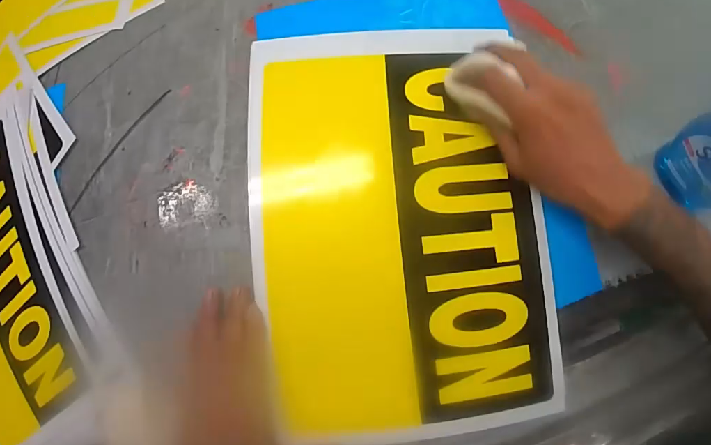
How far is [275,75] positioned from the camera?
14.55 inches

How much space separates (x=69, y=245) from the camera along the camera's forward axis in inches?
14.00

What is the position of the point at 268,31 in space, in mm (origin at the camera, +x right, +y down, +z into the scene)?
(-91, -182, 383)

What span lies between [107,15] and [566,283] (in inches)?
21.98

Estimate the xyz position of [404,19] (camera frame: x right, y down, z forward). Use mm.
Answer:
(42, -197, 383)

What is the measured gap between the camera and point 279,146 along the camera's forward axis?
1.181 ft

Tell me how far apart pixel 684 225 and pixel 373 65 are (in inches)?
11.89

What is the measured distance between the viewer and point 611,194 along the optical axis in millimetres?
278

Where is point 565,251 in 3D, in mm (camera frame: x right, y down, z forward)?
(183, 28, 344)

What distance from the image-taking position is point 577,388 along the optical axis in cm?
32.3

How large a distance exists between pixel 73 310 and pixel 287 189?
0.256 m

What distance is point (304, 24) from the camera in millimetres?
382

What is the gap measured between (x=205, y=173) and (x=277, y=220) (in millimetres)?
85

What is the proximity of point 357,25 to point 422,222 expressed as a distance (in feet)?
0.653

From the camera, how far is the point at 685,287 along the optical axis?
0.847ft

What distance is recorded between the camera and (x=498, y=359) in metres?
0.327

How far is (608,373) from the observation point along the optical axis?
322 mm

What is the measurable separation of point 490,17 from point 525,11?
4.3 centimetres

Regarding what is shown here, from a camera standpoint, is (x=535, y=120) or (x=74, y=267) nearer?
(x=535, y=120)
